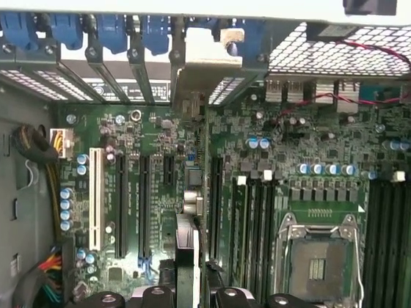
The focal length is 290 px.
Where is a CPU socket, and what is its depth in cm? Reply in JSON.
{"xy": [323, 265], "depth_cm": 26.1}
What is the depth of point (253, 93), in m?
0.24
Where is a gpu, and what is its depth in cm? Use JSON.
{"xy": [189, 272], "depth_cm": 12.9}
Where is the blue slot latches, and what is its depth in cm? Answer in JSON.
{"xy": [111, 33], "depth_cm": 12.5}
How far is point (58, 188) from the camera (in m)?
0.25
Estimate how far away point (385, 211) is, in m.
0.26
